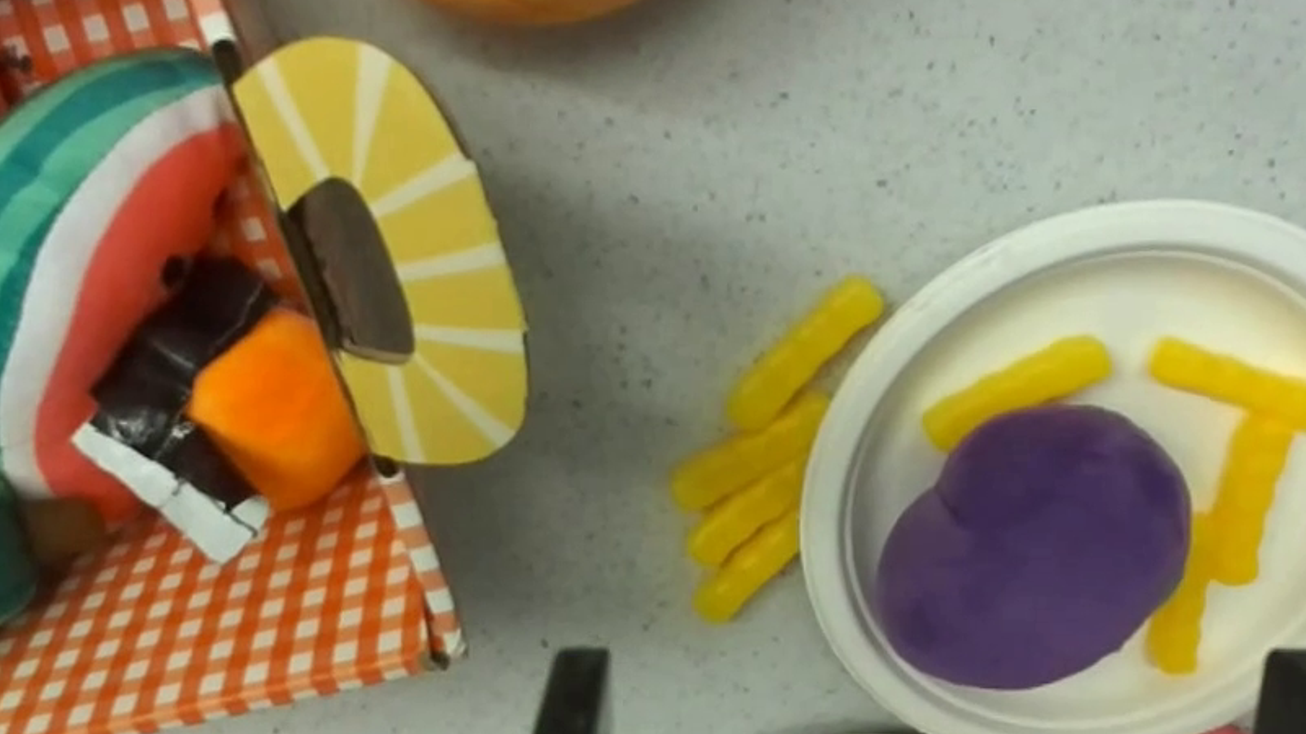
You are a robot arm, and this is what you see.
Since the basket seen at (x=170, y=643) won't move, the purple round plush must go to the left in the image to meet it.
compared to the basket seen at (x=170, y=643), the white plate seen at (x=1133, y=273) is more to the right in this shot.
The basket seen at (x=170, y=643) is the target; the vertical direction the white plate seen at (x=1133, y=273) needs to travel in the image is down.
